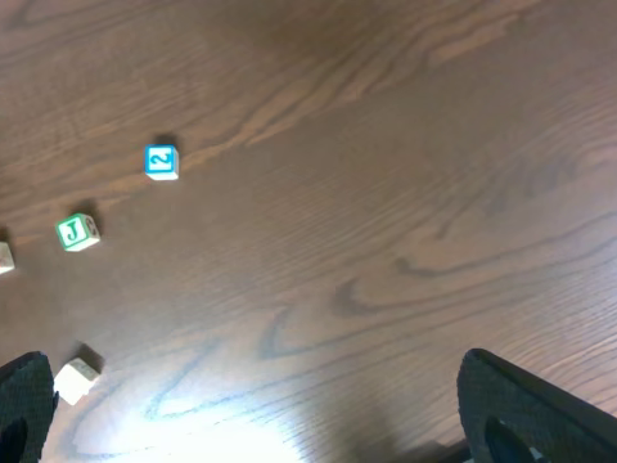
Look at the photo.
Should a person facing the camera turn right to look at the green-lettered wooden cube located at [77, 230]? Yes.
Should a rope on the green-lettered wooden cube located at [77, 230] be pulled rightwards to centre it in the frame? Yes.
